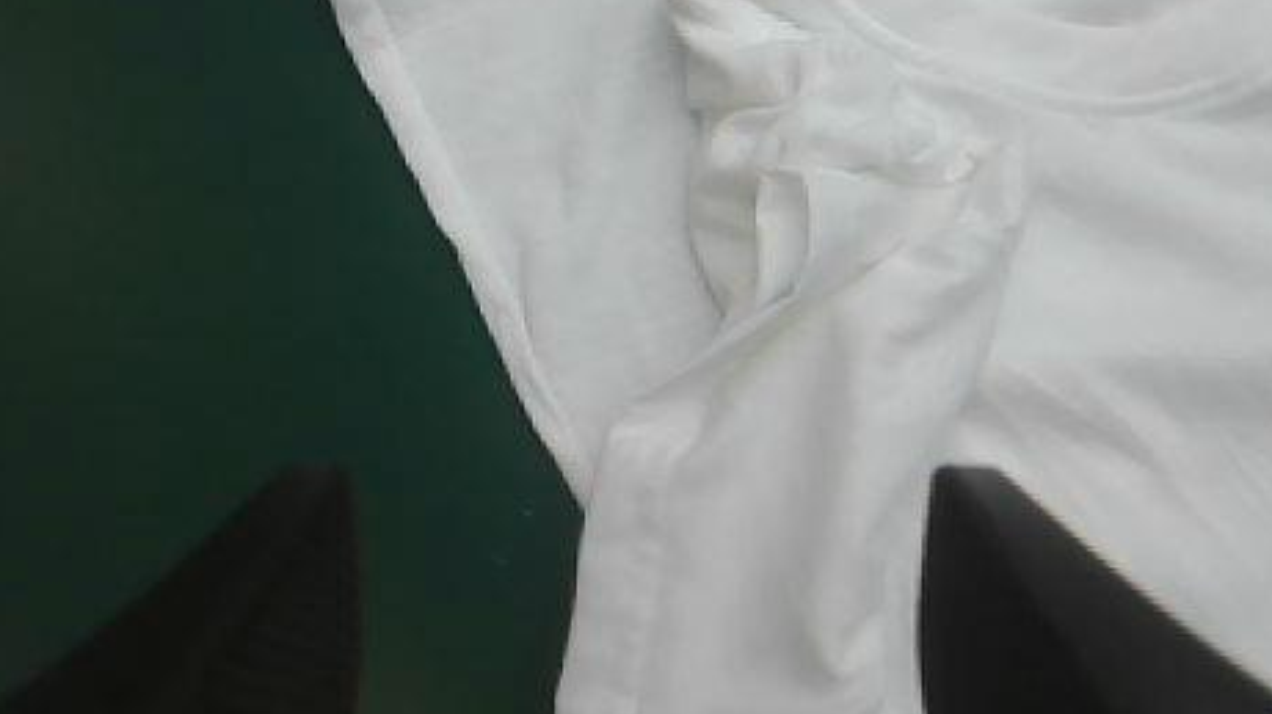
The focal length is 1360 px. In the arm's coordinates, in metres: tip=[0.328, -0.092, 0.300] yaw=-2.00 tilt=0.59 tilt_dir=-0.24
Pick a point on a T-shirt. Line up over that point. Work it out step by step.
T-shirt: pixel (1047, 128)
Spot straight below the gripper: (751, 528)
Offset right in the image ~ 0.074 m
Offset up in the image ~ 0.095 m
Image right, in the arm's axes = (cos(yaw), sin(yaw)) = (cos(-2.00), sin(-2.00)) = (-0.416, -0.909)
Image up, in the arm's axes = (-sin(yaw), cos(yaw)) = (0.909, -0.416)
Move = offset right * image right + offset up * image up = 0.074 * (-0.416, -0.909) + 0.095 * (0.909, -0.416) = (0.056, -0.107) m
Goal = tip + move = (0.328, -0.092) + (0.056, -0.107) = (0.384, -0.199) m
Length of the move = sqrt(0.056**2 + (-0.107)**2) = 0.121 m
Lined up already (within 0.02 m)? 0.121 >= 0.02, so no
